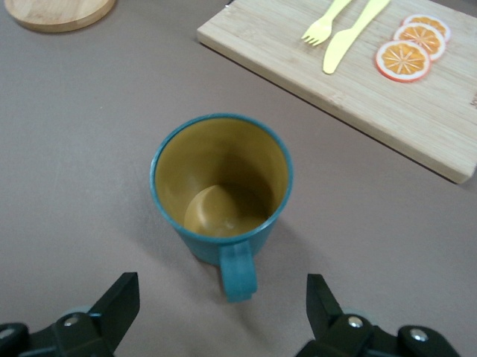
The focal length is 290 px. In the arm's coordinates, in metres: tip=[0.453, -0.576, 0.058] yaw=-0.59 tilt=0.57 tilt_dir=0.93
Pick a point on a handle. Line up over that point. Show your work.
Handle: at (237, 267)
Spot straight below the gripper: (222, 290)
Offset right in the image ≈ 0.008 m
Offset up in the image ≈ 0.009 m
Image right, in the arm's axes = (cos(yaw), sin(yaw)) = (cos(-0.59), sin(-0.59)) = (0.831, -0.556)
Image up, in the arm's axes = (-sin(yaw), cos(yaw)) = (0.556, 0.831)
Move = offset right × image right + offset up × image up = 0.008 × (0.831, -0.556) + 0.009 × (0.556, 0.831) = (0.012, 0.003) m
Goal = tip + move = (0.453, -0.576) + (0.012, 0.003) = (0.465, -0.573) m
Distance to move = √(0.012² + 0.003²) = 0.012 m
Lined up before the move (within 0.02 m)? 0.012 < 0.02, so yes
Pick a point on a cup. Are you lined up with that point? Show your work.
Cup: at (220, 178)
Spot straight below the gripper: (222, 290)
Offset right in the image ≈ -0.005 m
Offset up in the image ≈ 0.100 m
Image right, in the arm's axes = (cos(yaw), sin(yaw)) = (cos(-0.59), sin(-0.59)) = (0.831, -0.556)
Image up, in the arm's axes = (-sin(yaw), cos(yaw)) = (0.556, 0.831)
Move = offset right × image right + offset up × image up = -0.005 × (0.831, -0.556) + 0.100 × (0.556, 0.831) = (0.051, 0.086) m
Goal = tip + move = (0.453, -0.576) + (0.051, 0.086) = (0.504, -0.490) m
Distance to move = √(0.051² + 0.086²) = 0.100 m
Lined up (within 0.02 m)? 0.100 ≥ 0.02, so no
